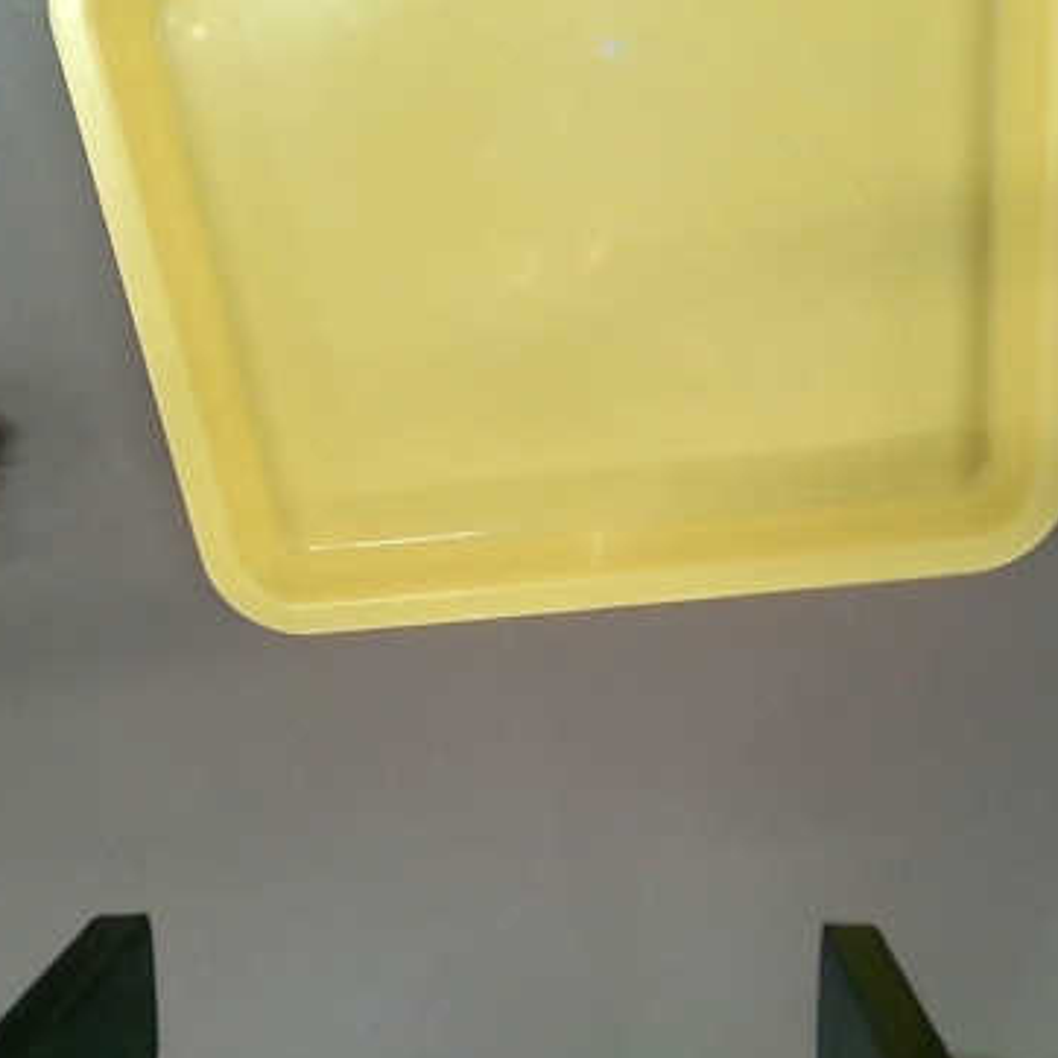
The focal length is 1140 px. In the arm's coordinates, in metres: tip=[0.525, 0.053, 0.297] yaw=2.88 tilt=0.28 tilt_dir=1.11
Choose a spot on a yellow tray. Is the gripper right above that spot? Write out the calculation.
Yellow tray: pixel (597, 197)
Spot straight below the gripper: (580, 402)
Offset right in the image ~ 0.007 m
Offset up in the image ~ 0.077 m
Image right, in the arm's axes = (cos(yaw), sin(yaw)) = (cos(2.88), sin(2.88)) = (-0.966, 0.259)
Image up, in the arm's axes = (-sin(yaw), cos(yaw)) = (-0.259, -0.966)
Move = offset right * image right + offset up * image up = 0.007 * (-0.966, 0.259) + 0.077 * (-0.259, -0.966) = (-0.027, -0.073) m
Goal = tip + move = (0.525, 0.053) + (-0.027, -0.073) = (0.498, -0.020) m
Distance to move = sqrt((-0.027)**2 + (-0.073)**2) = 0.078 m
Lined up (within 0.02 m)? 0.078 >= 0.02, so no
